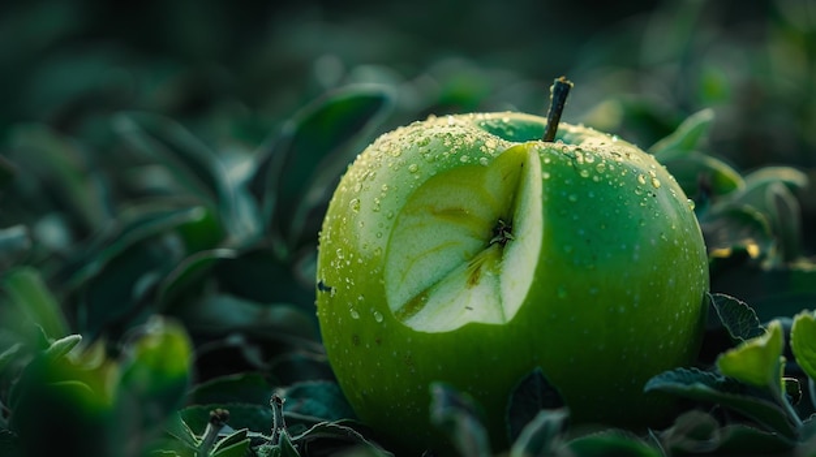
<question>How wide is the green leaf at pixel x=314, y=159 where the fingers would close on it? A rough figure will do.</question>
<answer>2cm</answer>
<question>Please determine how far apart the apple stem at pixel x=557, y=106 and the green leaf at pixel x=314, y=159 are. A rough figure will do.</question>
<answer>11cm</answer>
<question>Compute the depth of the apple stem at pixel x=557, y=106 in camera coordinates. A rough figure will do.</question>
<answer>28cm</answer>
